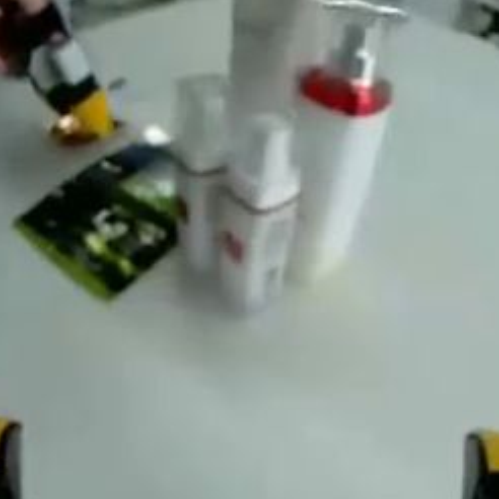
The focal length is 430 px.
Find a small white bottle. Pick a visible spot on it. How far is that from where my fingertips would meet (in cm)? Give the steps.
Where the fingertips would meet: pixel (264, 410), depth ≈ 12.8 cm
Small white bottle: pixel (258, 199), depth ≈ 18.8 cm
Ahead = object depth - fingertip depth = 18.8 - 12.8 = 6.0 cm
Right of the fingertips ≈ 0.2 cm
Down from the fingertips ≈ -7.1 cm
Straight-line distance = √(ahead² + right² + down²) = √(6.0² + 0.2² + (-7.1)²) = 9.3 cm
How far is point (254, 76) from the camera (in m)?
0.211
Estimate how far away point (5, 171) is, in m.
0.340
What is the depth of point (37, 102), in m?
0.440
